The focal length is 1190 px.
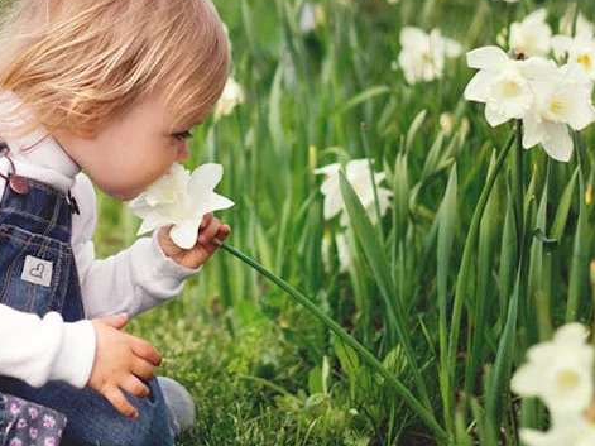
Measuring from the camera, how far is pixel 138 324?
102 inches

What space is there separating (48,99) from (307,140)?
85cm

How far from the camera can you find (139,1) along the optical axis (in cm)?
177

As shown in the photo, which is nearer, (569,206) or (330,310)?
(569,206)

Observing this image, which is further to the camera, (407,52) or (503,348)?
(407,52)

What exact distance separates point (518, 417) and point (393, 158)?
625 mm

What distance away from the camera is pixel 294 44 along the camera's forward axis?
8.49 ft

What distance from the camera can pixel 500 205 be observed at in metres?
1.88

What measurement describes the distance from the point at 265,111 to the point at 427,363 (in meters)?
0.96

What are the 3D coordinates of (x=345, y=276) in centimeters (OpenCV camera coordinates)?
(10, 11, 238)

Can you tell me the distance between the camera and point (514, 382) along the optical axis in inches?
45.9

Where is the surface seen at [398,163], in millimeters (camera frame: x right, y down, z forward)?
(171, -101, 2003)

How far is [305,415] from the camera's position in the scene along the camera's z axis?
2089mm

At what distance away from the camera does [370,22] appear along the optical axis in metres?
2.98

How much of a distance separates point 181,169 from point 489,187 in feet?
1.47

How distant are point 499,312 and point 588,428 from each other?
0.68 m

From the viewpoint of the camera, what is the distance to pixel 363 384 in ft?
6.68

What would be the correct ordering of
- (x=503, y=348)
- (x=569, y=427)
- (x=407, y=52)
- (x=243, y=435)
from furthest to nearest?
(x=407, y=52), (x=243, y=435), (x=503, y=348), (x=569, y=427)

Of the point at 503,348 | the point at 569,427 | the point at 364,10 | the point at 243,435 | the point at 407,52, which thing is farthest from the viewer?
the point at 364,10

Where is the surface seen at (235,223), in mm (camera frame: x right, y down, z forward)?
(-135, 0, 2604)

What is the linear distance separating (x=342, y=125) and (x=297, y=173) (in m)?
0.14

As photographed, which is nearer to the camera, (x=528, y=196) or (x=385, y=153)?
(x=528, y=196)

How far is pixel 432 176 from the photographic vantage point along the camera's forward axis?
2087 millimetres
